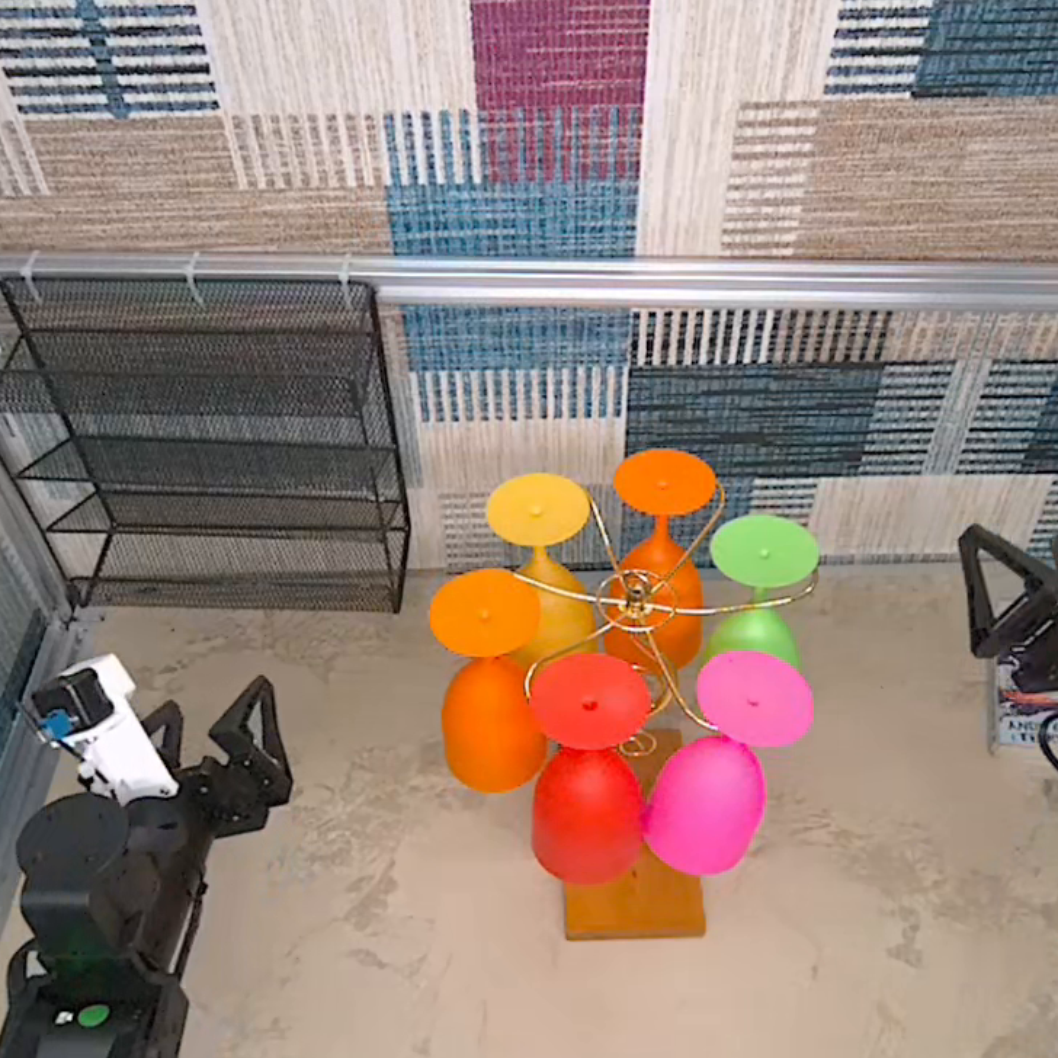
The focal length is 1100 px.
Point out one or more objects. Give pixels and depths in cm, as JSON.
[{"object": "red plastic wine glass", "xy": [587, 813], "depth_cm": 75.8}, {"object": "pink plastic wine glass", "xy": [704, 820], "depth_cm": 78.4}, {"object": "black mesh shelf unit", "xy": [172, 443], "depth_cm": 112.6}, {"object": "yellow plastic wine glass", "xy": [539, 510], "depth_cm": 80.6}, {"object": "gold wire glass rack", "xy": [638, 904], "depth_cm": 96.1}]
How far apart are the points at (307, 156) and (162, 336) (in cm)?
23.4
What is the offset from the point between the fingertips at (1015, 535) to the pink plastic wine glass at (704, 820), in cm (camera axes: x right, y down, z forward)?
-18.6, 19.1, 8.3
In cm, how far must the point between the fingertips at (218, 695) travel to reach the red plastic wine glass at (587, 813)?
26.7
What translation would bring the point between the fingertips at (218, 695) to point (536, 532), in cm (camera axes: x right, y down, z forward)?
21.9, -11.6, 2.8
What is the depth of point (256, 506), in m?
1.191
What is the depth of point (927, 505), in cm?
122.2
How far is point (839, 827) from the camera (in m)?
1.032
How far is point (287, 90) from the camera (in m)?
0.857
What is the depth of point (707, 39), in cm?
83.6
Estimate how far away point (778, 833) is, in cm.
103.0
